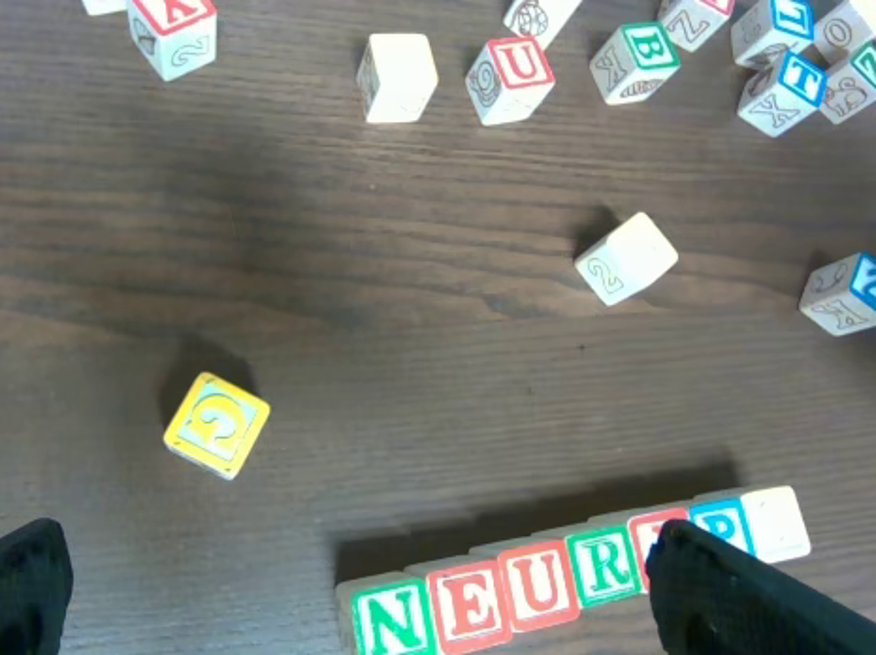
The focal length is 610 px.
- fingertip distance (the pale-sided cube at (511, 78)): 27.8cm
- fingertip distance (the yellow-faced cube at (219, 422)): 14.0cm
